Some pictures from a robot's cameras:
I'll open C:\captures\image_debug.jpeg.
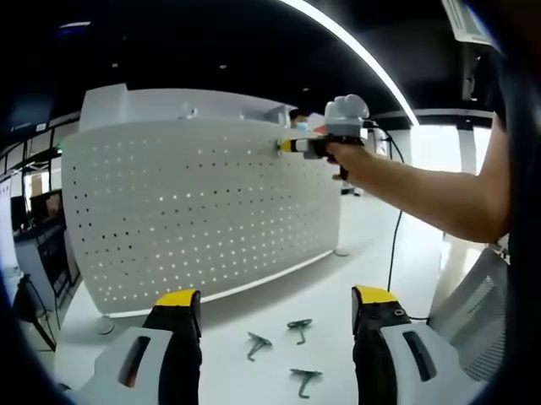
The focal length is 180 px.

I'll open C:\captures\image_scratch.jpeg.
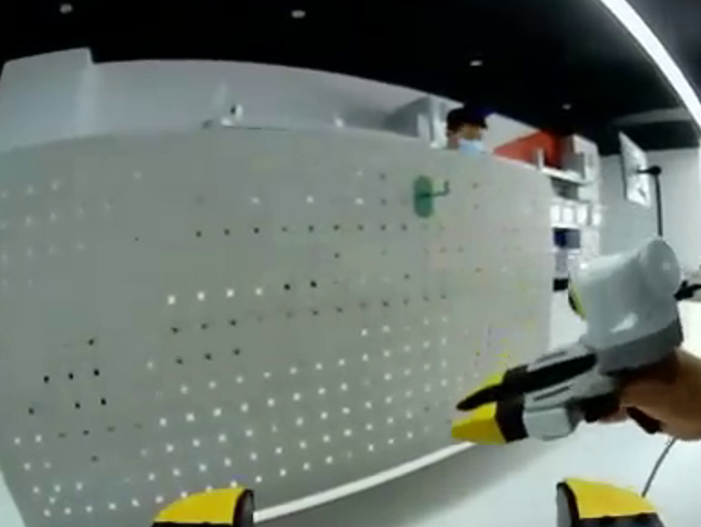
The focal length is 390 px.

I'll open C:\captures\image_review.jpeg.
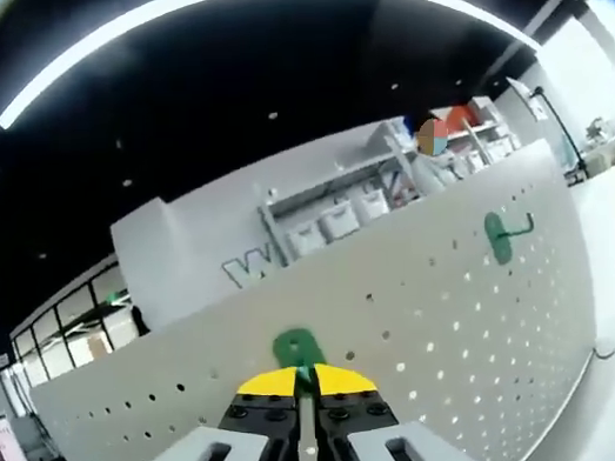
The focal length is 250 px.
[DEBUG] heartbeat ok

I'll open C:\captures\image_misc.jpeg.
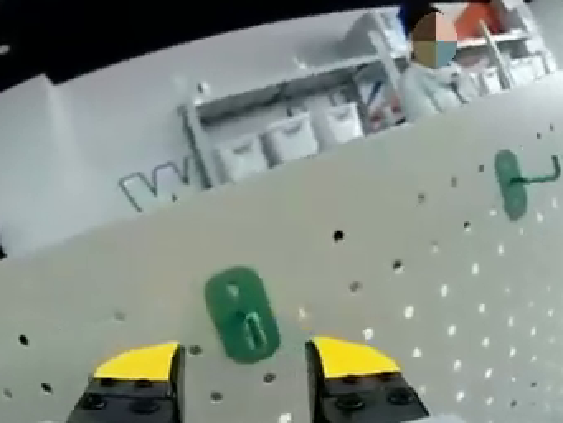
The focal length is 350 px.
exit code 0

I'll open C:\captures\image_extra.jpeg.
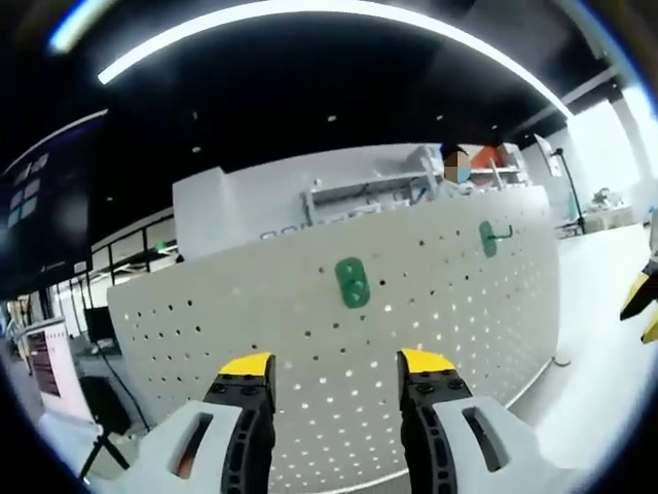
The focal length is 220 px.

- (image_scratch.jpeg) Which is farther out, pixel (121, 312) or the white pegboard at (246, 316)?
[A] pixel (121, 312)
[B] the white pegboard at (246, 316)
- B
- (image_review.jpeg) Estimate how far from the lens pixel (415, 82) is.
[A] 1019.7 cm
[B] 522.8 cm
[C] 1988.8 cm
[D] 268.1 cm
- D
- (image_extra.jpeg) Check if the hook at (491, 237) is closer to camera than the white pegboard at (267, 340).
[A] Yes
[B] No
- B
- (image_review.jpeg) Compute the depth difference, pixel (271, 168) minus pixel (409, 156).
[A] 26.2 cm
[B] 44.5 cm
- B
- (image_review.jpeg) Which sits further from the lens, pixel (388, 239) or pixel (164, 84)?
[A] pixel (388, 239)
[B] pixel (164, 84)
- B
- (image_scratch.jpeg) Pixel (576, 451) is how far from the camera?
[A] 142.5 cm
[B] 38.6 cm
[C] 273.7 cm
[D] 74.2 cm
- B
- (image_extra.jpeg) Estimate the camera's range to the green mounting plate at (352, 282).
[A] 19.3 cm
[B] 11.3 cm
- A
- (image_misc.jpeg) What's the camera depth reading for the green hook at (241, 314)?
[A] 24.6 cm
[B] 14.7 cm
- B
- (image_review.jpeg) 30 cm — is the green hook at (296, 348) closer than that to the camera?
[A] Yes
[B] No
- A
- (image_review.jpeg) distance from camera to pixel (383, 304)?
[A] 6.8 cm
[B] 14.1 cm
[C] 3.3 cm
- B
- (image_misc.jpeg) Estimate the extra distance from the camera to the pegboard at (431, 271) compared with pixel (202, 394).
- 3.0 cm
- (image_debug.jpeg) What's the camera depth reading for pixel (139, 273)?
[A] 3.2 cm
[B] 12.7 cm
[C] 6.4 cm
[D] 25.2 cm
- D
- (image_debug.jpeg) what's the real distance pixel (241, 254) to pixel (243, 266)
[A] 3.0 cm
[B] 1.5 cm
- A
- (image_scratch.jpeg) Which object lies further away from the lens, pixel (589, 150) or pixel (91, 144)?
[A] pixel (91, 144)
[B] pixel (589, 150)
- B
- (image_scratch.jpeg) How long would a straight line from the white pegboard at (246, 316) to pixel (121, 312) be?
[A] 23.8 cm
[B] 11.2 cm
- B
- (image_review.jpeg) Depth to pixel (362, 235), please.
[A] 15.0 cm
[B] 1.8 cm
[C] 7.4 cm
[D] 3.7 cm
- A
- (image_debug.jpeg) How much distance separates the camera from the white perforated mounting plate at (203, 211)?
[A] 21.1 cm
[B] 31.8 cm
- B
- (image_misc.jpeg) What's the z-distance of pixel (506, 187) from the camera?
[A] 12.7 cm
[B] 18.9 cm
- B
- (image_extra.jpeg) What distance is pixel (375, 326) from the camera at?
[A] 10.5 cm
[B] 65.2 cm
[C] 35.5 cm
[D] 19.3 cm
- D
